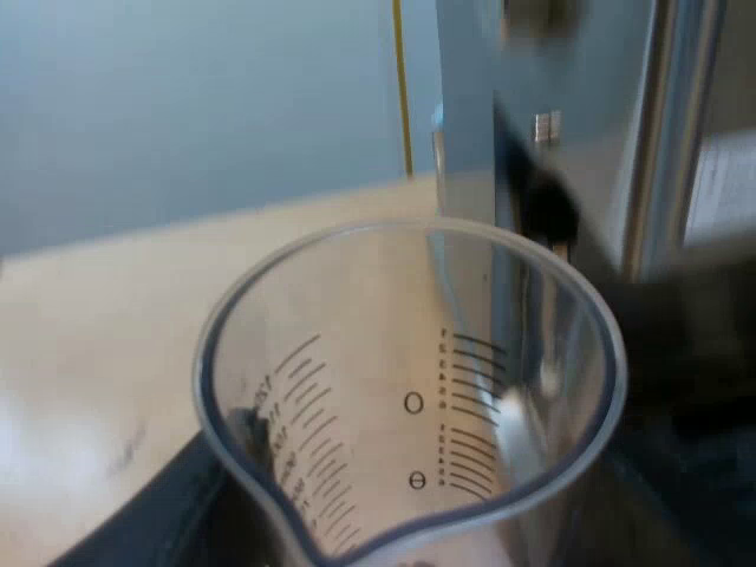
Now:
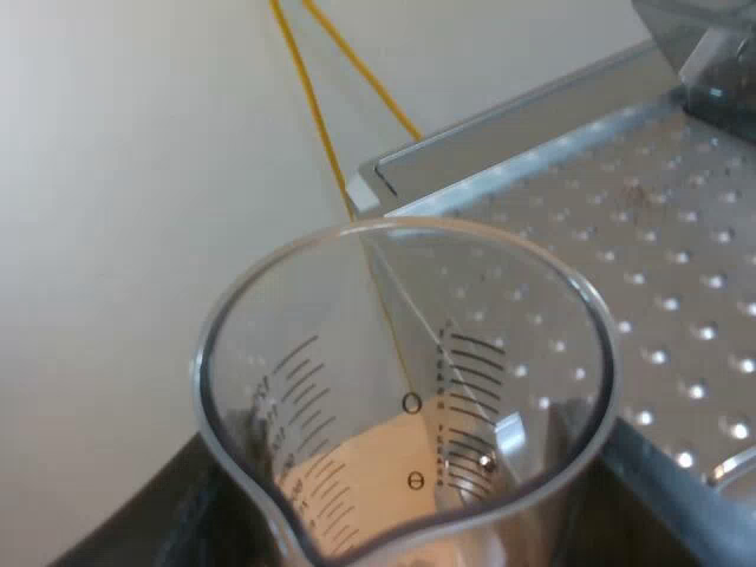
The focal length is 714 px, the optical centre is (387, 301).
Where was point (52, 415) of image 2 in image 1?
[37, 159]
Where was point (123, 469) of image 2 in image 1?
[101, 239]
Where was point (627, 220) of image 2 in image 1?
out of view
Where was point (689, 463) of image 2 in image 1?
out of view
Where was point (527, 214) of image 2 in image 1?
out of view
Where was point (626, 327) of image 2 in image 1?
out of view
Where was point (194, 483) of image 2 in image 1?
on the gripper
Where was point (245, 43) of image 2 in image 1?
out of view
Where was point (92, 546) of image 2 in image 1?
on the gripper
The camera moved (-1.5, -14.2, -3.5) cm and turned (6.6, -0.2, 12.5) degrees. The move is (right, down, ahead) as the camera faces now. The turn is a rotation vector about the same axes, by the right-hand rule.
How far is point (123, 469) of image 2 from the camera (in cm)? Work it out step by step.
In image 1: (101, 239)
Lens distortion: small
With the camera's turn undone = (101, 239) rotated by (-6.6, 0.2, -12.5) degrees = (106, 384)
Disparity in y = 384 - 469 = -85 px
Pixels from centre = 384 - 301 = 83 px
Depth = (focal length * move down - pixels from centre * move ahead) / disparity = (714 * (-14.2) - 83 * (-3.5)) / (-85) = (-10138.8 - (-290.5)) / (-85) = -9848.3 / (-85) = 115.9 cm
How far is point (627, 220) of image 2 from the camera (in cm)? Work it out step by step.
In image 1: out of view, so can't triangulate
Depth by eye ~ 28.7 cm
